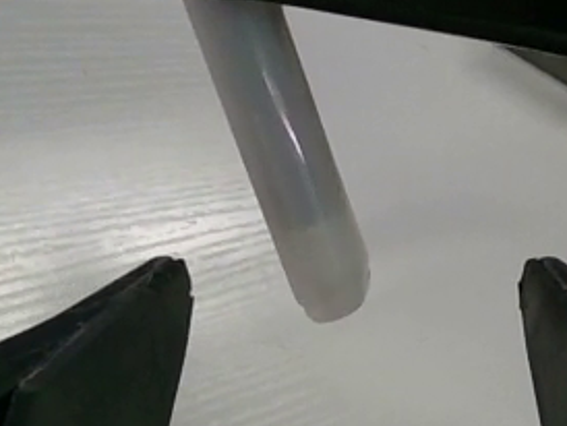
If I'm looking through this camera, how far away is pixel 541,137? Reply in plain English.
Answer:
About 423 millimetres from the camera.
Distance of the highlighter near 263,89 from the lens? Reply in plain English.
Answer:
It's roughly 140 millimetres from the lens.
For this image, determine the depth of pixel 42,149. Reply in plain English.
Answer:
The camera is 299 millimetres from pixel 42,149.
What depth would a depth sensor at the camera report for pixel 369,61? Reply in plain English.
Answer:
About 389 millimetres.
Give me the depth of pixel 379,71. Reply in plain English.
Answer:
Maybe 390 millimetres.
